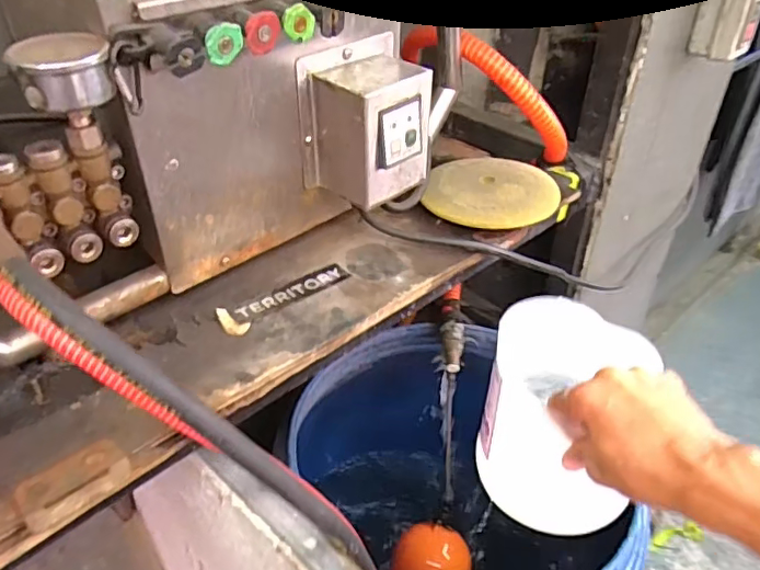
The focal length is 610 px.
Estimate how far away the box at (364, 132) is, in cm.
51.4
